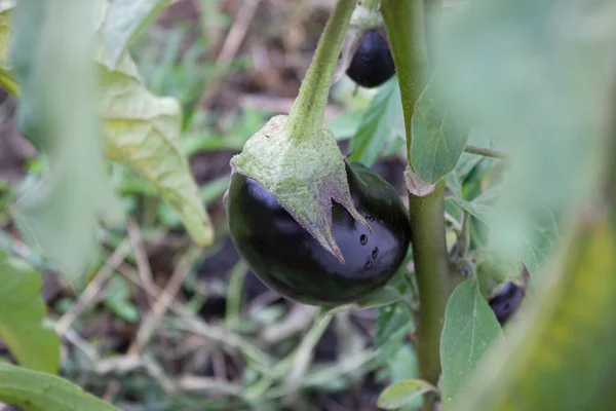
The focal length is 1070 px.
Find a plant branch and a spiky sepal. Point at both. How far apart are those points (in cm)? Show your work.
Plant branch: pixel (485, 152), depth ≈ 50.0 cm
Spiky sepal: pixel (300, 176), depth ≈ 48.5 cm
Difference in the image plane ≈ 8.7 cm
Depth difference = 50.0 - 48.5 = 1.5 cm
Distance = √(difference in the image plane² + depth difference²) = √(8.7² + 1.5²) = 8.8 cm
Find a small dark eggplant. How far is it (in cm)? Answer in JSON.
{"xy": [306, 255], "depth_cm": 48.9}
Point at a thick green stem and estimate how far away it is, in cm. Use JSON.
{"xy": [429, 276], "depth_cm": 54.2}
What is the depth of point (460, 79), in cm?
30.1
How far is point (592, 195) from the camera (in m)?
0.292
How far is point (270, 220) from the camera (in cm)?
48.4
